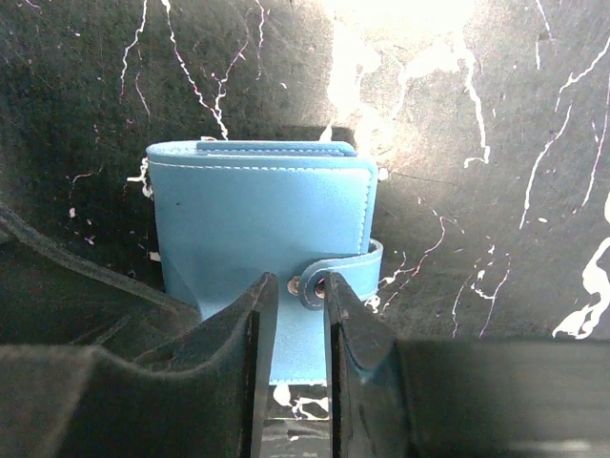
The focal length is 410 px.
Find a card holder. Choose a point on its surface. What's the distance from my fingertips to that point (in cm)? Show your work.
Where the fingertips would meet: at (298, 282), depth ≈ 14.9 cm
Card holder: at (264, 204), depth ≈ 14.2 cm
Ahead = object depth − fingertip depth = 14.2 − 14.9 = -0.7 cm
Right of the fingertips ≈ -1.1 cm
Down from the fingertips ≈ -2.7 cm
Distance = √(ahead² + right² + down²) = √((-0.7)² + (-1.1)² + (-2.7)²) = 3.0 cm
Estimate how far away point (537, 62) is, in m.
0.151
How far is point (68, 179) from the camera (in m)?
0.150
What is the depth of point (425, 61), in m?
0.146
